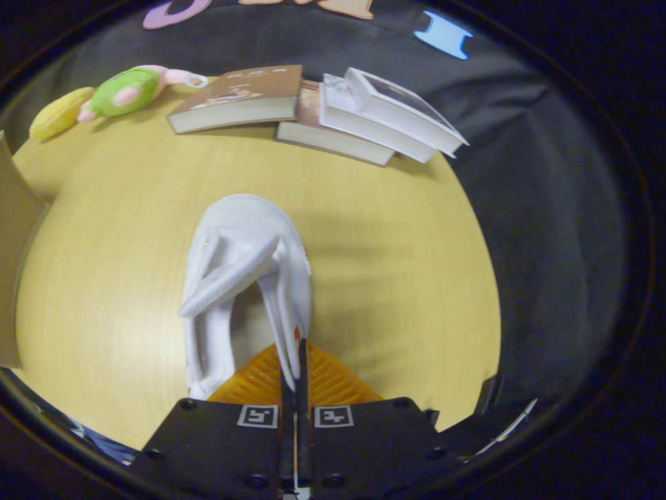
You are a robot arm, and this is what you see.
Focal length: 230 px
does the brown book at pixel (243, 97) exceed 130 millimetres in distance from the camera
Yep
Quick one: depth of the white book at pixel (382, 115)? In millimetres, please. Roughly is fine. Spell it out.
Two hundred fifty-seven millimetres
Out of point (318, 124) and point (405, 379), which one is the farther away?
Point (318, 124)
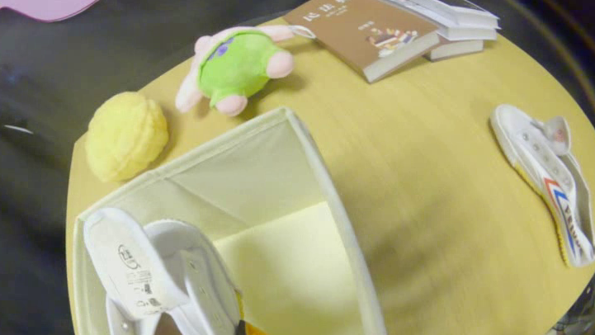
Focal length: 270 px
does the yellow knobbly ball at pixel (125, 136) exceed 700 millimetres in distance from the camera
Nope
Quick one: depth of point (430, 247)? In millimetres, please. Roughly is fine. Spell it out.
Two hundred forty-four millimetres
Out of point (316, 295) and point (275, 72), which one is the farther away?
Point (275, 72)
